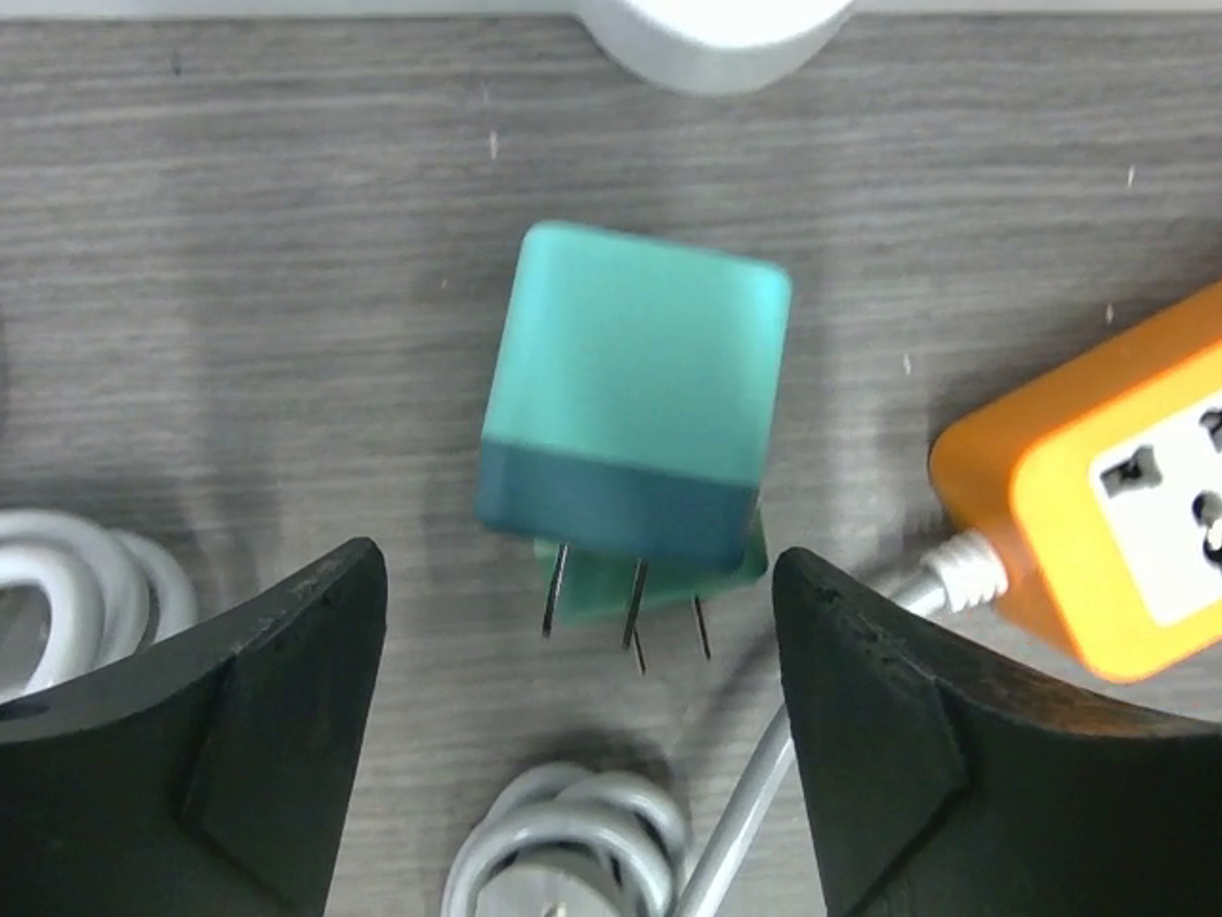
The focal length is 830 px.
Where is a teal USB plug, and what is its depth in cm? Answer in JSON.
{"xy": [638, 367], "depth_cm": 11.6}
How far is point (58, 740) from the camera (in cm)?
5.9
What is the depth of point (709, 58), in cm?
14.2
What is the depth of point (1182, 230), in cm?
16.6
